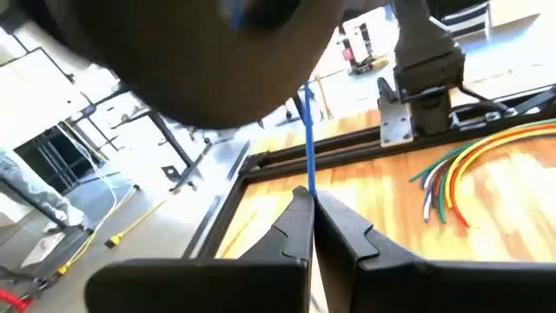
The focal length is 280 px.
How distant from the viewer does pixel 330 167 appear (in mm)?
435

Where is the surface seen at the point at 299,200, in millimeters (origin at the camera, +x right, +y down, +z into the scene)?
(6, 14, 94)

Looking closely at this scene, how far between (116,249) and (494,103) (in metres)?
2.345

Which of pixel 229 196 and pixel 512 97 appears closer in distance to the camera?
pixel 512 97

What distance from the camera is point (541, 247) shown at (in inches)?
9.25

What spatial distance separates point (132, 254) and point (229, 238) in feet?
6.012

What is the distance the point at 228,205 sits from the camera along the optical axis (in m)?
0.460

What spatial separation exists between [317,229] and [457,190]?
286 mm

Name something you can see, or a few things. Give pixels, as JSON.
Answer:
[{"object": "thin blue cord", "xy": [307, 148]}]

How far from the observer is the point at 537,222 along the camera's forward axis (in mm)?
250

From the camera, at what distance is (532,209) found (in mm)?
260

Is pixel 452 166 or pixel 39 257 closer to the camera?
pixel 452 166

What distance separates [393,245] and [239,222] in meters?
0.379

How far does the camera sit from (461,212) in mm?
287

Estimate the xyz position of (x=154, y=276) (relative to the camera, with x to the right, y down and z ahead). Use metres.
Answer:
(-0.016, 0.015, 0.035)

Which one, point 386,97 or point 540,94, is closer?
point 540,94

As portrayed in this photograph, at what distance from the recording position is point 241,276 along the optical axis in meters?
0.035

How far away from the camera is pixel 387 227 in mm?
312
